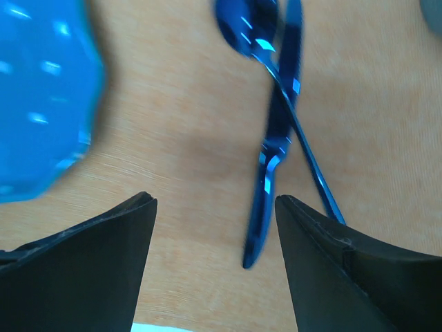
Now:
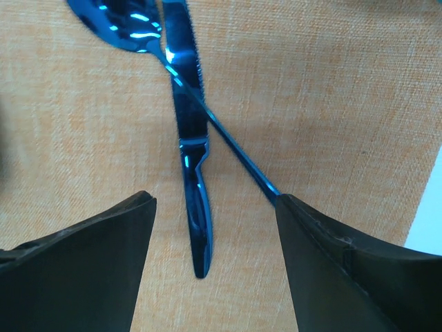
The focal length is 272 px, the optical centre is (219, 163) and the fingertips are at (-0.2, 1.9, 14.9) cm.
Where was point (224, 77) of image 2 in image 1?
[317, 94]
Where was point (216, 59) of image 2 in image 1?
[314, 77]
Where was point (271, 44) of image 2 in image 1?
[363, 74]
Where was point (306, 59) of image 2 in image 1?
[390, 92]
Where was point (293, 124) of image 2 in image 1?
[364, 147]
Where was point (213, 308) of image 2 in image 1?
[247, 299]
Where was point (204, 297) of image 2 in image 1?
[242, 287]
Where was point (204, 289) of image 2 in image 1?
[244, 279]
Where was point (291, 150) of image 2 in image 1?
[356, 167]
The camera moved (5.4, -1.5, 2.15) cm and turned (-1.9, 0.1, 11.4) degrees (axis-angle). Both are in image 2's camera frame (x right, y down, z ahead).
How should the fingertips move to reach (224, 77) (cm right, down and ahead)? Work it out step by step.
Match in image 1: (317, 94)
Lens distortion: small
Corrected for the turn = (317, 94) rotated by (1.9, -0.1, -11.4) degrees = (301, 66)
Shift in x = 301 - 224 = 77 px
Pixels from centre = 301 - 219 = 82 px
Depth = (focal length * move right - pixels from centre * move ahead) / shift = (272 * 5.4 - 82 * 2.15) / 77 = (1468.8 - 176.3) / 77 = 1292.5 / 77 = 16.8 cm
Right of the camera = (x - centre x) * depth / focal length = (224 - 219) * 16.8 / 272 = 0.3 cm
Down from the camera = (y - centre y) * depth / focal length = (77 - 163) * 16.8 / 272 = -5.3 cm
From the fingertips = (right, down, depth) - fingertips = (0.3, -5.3, 16.8) - (-0.2, 1.9, 14.9) = (0.5, -7.2, 1.9) cm
Between the fingers? no
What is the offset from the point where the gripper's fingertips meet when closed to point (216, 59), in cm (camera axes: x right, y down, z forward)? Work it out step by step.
Match in image 1: (314, 77)
Lens distortion: small
Corrected for the turn = (314, 77) rotated by (1.9, -0.1, -11.4) degrees = (295, 50)
Shift in x = 295 - 216 = 79 px
Pixels from centre = 295 - 219 = 76 px
Depth = (focal length * move right - pixels from centre * move ahead) / shift = (272 * 5.4 - 76 * 2.15) / 79 = (1468.8 - 163.4) / 79 = 1305.4 / 79 = 16.5 cm
Right of the camera = (x - centre x) * depth / focal length = (216 - 219) * 16.5 / 272 = -0.2 cm
Down from the camera = (y - centre y) * depth / focal length = (59 - 163) * 16.5 / 272 = -6.3 cm
From the fingertips = (right, down, depth) - fingertips = (-0.2, -6.3, 16.5) - (-0.2, 1.9, 14.9) = (0.0, -8.2, 1.6) cm
Between the fingers? no
